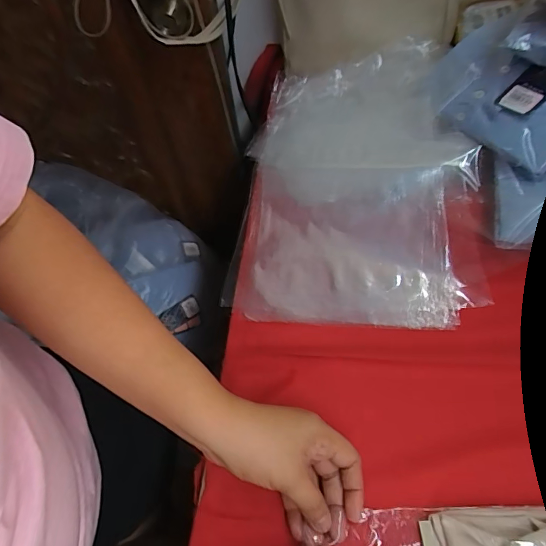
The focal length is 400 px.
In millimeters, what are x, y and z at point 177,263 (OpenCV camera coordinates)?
(-205, -20, 860)

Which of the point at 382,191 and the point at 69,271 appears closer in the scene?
the point at 69,271

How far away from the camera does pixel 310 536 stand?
1.084ft

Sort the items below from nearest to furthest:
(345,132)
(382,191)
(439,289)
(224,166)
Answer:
(439,289), (382,191), (345,132), (224,166)

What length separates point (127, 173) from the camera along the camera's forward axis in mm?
895

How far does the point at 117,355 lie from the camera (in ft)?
0.998

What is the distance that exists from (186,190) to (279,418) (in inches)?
27.89

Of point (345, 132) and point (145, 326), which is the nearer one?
point (145, 326)

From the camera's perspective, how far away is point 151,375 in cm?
30.5

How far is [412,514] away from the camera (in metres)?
0.343

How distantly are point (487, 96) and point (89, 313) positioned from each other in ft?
1.714

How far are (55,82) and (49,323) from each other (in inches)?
23.23

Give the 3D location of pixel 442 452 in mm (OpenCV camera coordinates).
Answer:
(155, 164, 368)

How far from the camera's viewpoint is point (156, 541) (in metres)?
1.020

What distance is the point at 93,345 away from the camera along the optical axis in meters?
0.305

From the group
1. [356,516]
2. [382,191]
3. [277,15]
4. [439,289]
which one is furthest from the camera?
[277,15]

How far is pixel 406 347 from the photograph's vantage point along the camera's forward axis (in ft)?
1.375

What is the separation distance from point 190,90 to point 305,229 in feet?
1.267

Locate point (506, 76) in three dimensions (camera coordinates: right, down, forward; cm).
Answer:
(29.3, -24.6, 50.5)

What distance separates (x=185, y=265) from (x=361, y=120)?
18.90 inches

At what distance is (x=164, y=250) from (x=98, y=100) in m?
0.307

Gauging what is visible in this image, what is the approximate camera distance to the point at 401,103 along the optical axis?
1.845ft

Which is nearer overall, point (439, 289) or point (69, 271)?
point (69, 271)
